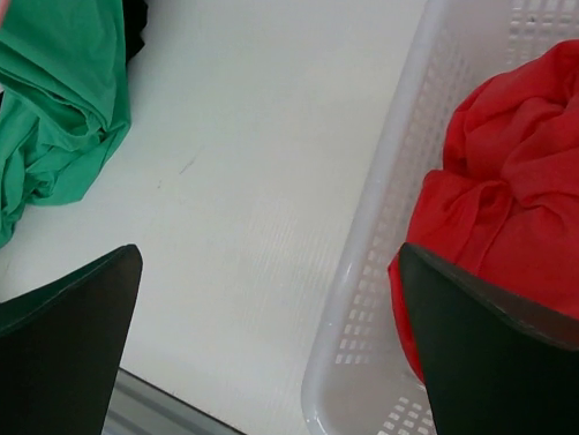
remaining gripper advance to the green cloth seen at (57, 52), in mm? 305 mm
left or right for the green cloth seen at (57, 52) left
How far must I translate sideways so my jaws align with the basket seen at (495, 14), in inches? 6.5 in to the right
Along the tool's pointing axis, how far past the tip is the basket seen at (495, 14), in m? 0.232 m
